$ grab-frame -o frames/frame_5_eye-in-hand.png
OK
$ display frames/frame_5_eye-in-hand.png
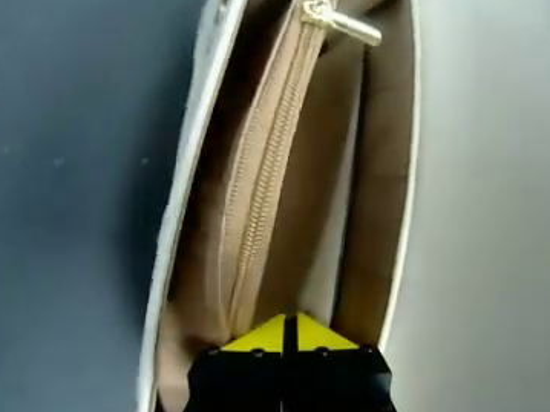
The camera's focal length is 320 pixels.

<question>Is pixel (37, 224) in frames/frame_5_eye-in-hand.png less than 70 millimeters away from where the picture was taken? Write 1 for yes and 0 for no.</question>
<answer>0</answer>
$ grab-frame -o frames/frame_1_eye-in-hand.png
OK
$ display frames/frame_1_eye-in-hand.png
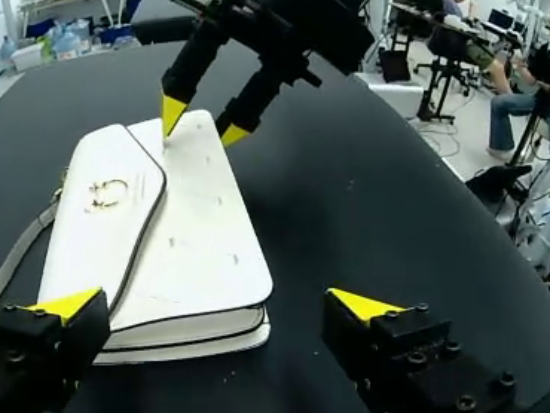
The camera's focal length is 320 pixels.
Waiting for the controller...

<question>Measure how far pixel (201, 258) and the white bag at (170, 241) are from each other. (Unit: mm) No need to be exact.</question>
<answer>23</answer>
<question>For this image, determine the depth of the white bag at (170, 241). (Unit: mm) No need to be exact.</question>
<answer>179</answer>
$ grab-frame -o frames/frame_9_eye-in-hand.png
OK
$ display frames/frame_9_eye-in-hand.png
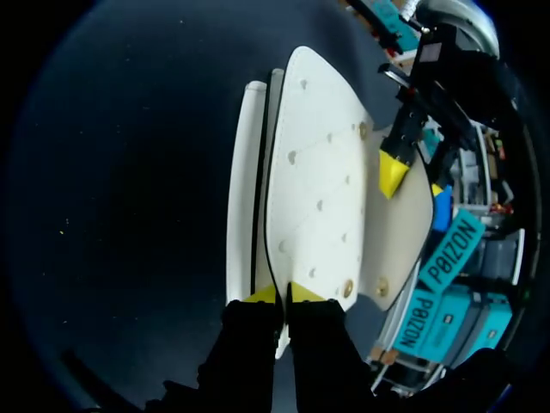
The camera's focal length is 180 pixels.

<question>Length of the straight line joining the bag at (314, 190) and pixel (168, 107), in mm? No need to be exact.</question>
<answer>117</answer>
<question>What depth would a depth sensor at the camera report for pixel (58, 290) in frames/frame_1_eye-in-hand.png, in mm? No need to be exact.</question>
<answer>145</answer>
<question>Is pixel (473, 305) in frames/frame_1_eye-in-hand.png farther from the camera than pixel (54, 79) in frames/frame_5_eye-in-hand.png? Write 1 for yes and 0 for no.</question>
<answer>1</answer>
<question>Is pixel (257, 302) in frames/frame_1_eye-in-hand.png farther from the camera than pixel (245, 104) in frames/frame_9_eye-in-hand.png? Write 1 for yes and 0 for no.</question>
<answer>1</answer>
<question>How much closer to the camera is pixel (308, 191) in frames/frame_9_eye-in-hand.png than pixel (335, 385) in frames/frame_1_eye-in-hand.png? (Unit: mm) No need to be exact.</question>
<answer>60</answer>
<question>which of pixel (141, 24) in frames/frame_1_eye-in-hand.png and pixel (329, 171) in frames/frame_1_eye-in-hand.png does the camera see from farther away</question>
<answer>pixel (141, 24) in frames/frame_1_eye-in-hand.png</answer>
